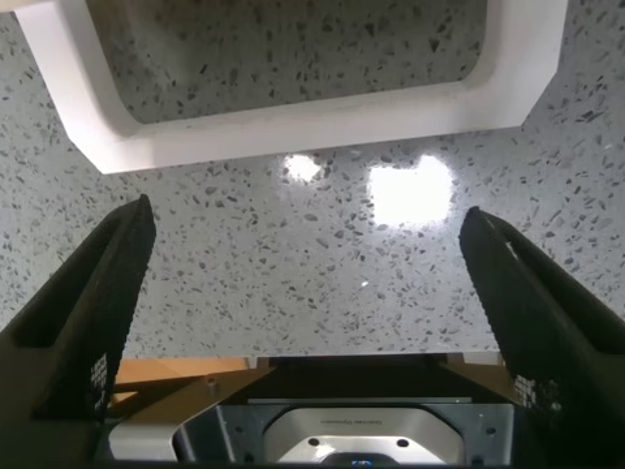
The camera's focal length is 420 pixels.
* **the handle located at (292, 124) distance from the surface at (139, 63):** 6.9 cm.
* **camera-to-handle located at (292, 124) distance:** 13.0 cm.
* **estimated depth of the surface at (603, 300):** 18.8 cm.
* **less depth (the surface at (439, 76) vs the surface at (516, 353)):** The surface at (516, 353).
* **d(the surface at (439, 76), the surface at (112, 89)):** 11.1 cm.
* **closer one (the surface at (51, 176), the surface at (139, 63)):** The surface at (139, 63).
* **lens-to-surface at (112, 89) distance:** 13.7 cm.
